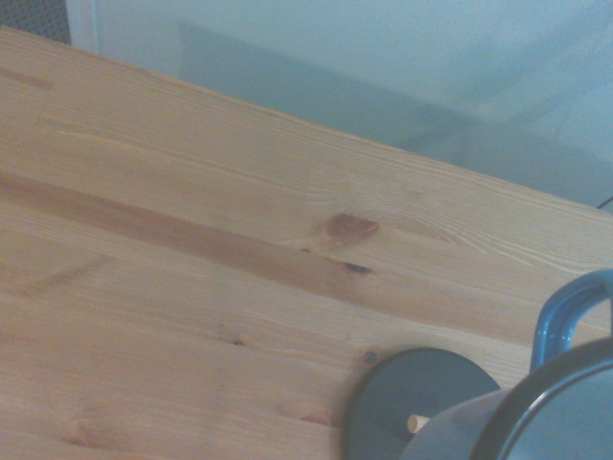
Find the depth of pixel <253, 308>. (Unit: mm)
=> Looks like 474 mm.
Find the depth of pixel <511, 103>. (Unit: mm)
=> Looks like 897 mm.
Find the depth of pixel <164, 356>. (Unit: mm)
=> Looks like 445 mm.
Find the depth of pixel <238, 32>. (Unit: mm)
=> Looks like 870 mm.
Find the depth of pixel <5, 405>. (Unit: mm)
=> Looks like 408 mm.
